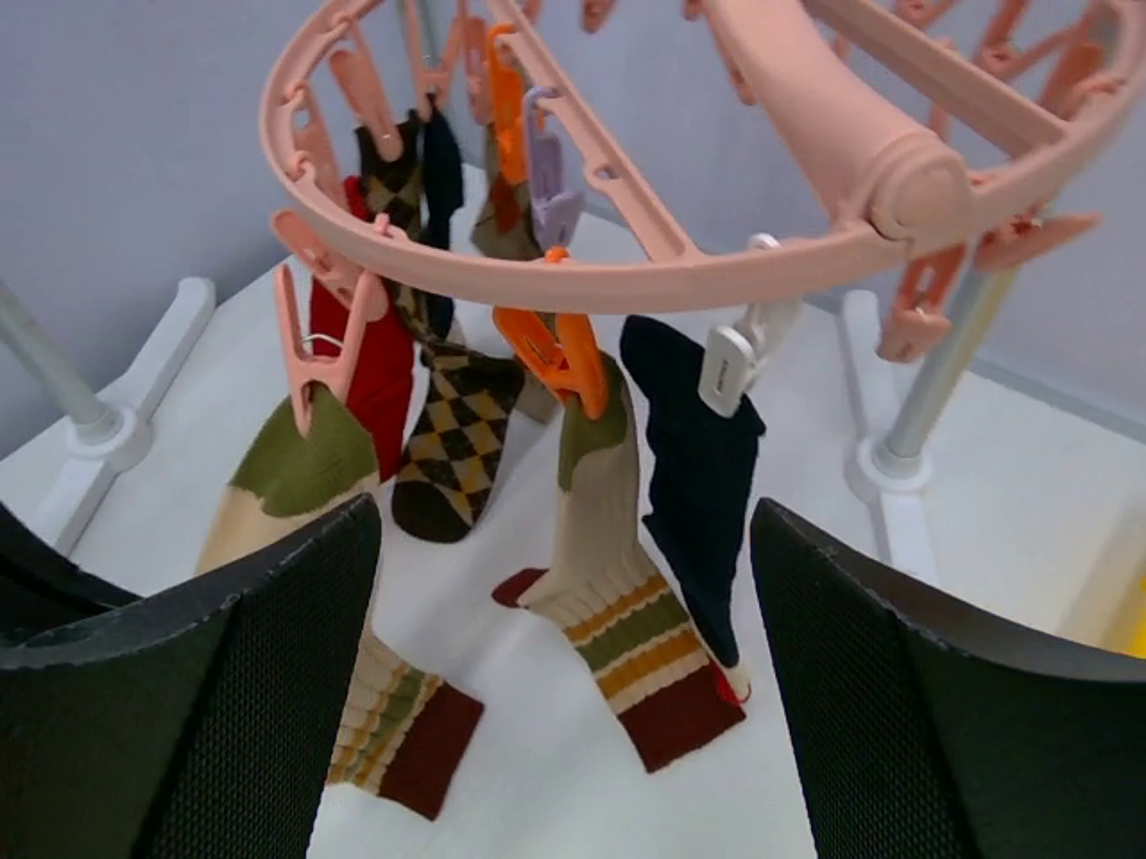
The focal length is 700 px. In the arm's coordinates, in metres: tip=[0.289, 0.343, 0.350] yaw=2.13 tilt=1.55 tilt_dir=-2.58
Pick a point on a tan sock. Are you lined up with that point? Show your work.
Tan sock: pixel (296, 473)
Where the gripper would land if it went straight down: (603, 815)
Offset right in the picture ~ -0.098 m
Offset up in the picture ~ 0.059 m
Picture right, in the arm's axes = (cos(yaw), sin(yaw)) = (cos(2.13), sin(2.13)) = (-0.531, 0.848)
Picture up, in the arm's axes = (-sin(yaw), cos(yaw)) = (-0.848, -0.531)
Move = offset right * picture right + offset up * picture up = -0.098 * (-0.531, 0.848) + 0.059 * (-0.848, -0.531) = (0.002, -0.114) m
Target = tip + move = (0.289, 0.343) + (0.002, -0.114) = (0.291, 0.229) m
Length of the move = sqrt(0.002**2 + (-0.114)**2) = 0.114 m
Lined up (within 0.02 m)? 0.114 >= 0.02, so no
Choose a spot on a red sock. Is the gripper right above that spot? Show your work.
Red sock: pixel (378, 383)
Where the gripper would land if it went straight down: (603, 815)
Offset right in the picture ~ -0.137 m
Offset up in the picture ~ 0.225 m
Picture right, in the arm's axes = (cos(yaw), sin(yaw)) = (cos(2.13), sin(2.13)) = (-0.531, 0.848)
Picture up, in the arm's axes = (-sin(yaw), cos(yaw)) = (-0.848, -0.531)
Move = offset right * picture right + offset up * picture up = -0.137 * (-0.531, 0.848) + 0.225 * (-0.848, -0.531) = (-0.118, -0.236) m
Target = tip + move = (0.289, 0.343) + (-0.118, -0.236) = (0.171, 0.107) m
Length of the move = sqrt((-0.118)**2 + (-0.236)**2) = 0.264 m
Lined up (within 0.02 m)? 0.264 >= 0.02, so no
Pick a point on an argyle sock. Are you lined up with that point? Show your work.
Argyle sock: pixel (457, 439)
Where the gripper would land if it went straight down: (603, 815)
Offset right in the picture ~ -0.102 m
Offset up in the picture ~ 0.240 m
Picture right, in the arm's axes = (cos(yaw), sin(yaw)) = (cos(2.13), sin(2.13)) = (-0.531, 0.848)
Picture up, in the arm's axes = (-sin(yaw), cos(yaw)) = (-0.848, -0.531)
Move = offset right * picture right + offset up * picture up = -0.102 * (-0.531, 0.848) + 0.240 * (-0.848, -0.531) = (-0.149, -0.214) m
Target = tip + move = (0.289, 0.343) + (-0.149, -0.214) = (0.140, 0.129) m
Length of the move = sqrt((-0.149)**2 + (-0.214)**2) = 0.261 m
Lined up (within 0.02 m)? 0.261 >= 0.02, so no
